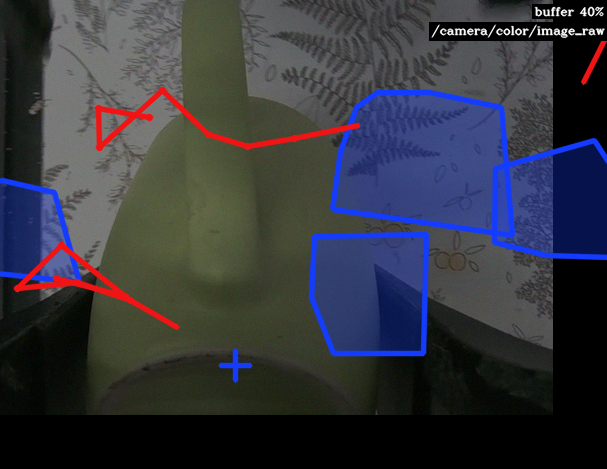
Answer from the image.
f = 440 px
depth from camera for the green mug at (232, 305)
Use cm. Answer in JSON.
{"estimate_cm": 8}
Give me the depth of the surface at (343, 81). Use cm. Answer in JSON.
{"estimate_cm": 24}
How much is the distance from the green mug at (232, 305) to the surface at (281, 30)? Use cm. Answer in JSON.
{"estimate_cm": 20}
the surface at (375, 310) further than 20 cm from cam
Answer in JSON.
{"estimate": false}
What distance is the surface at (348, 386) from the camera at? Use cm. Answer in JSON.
{"estimate_cm": 9}
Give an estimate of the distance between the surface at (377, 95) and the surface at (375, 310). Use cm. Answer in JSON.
{"estimate_cm": 17}
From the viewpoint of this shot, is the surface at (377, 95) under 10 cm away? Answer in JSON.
{"estimate": false}
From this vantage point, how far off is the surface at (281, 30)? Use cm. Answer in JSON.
{"estimate_cm": 24}
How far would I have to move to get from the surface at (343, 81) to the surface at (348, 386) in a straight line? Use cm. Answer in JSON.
{"estimate_cm": 19}
